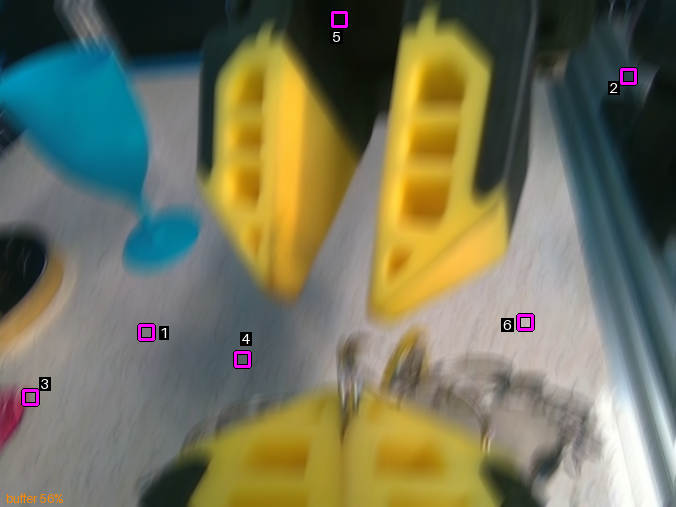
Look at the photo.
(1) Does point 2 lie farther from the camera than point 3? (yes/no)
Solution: Yes
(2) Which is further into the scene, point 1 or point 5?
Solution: Point 1
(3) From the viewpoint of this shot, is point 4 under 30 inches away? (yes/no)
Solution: Yes
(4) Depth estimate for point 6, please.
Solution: 11.3 inches
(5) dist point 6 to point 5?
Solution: 9.3 inches
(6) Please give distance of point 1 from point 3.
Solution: 3.6 inches
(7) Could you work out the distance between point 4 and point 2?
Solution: 19.4 inches
